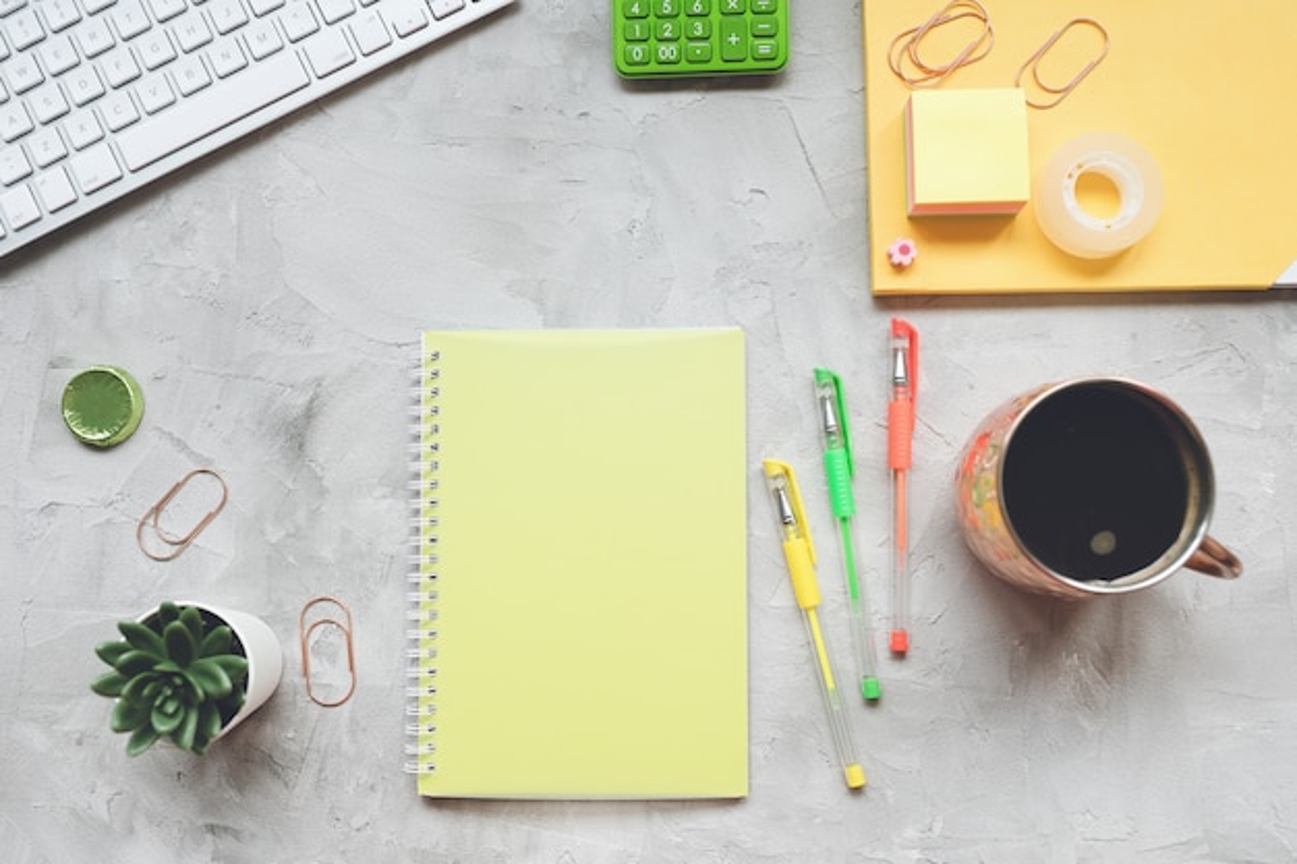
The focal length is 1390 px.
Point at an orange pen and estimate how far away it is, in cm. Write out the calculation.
Position in the image: (900, 475)
Edge pixels: (900, 653), (904, 322)
Size in pixels = √((904 − 900)² + (653 − 322)²) = 331 px
Actual size ≈ 14.7 cm
Distance from the camera = focal length × actual size / size in pixels = 1390 × 14.7 / 331 = 61.7 cm
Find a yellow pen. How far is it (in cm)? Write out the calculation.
Position in the image: (809, 606)
Edge pixels: (775, 461), (854, 788)
Size in pixels = √((854 − 775)² + (788 − 461)²) = 336 px
Actual size ≈ 14.9 cm
Distance from the camera = focal length × actual size / size in pixels = 1390 × 14.9 / 336 = 61.6 cm
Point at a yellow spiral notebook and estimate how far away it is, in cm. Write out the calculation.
Position in the image: (583, 566)
Edge pixels: (574, 798), (587, 330)
Size in pixels = √((587 − 574)² + (798 − 330)²) = 468 px
Actual size ≈ 21.0 cm
Distance from the camera = focal length × actual size / size in pixels = 1390 × 21.0 / 468 = 62.4 cm
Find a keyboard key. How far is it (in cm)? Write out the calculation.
Position in the image: (212, 110)
Edge pixels: (123, 156), (301, 65)
Size in pixels = √((301 − 123)² + (156 − 65)²) = 200 px
Actual size ≈ 9.1 cm
Distance from the camera = focal length × actual size / size in pixels = 1390 × 9.1 / 200 = 63.2 cm
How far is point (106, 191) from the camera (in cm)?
63.3
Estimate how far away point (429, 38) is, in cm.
63.4
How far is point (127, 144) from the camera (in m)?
0.63
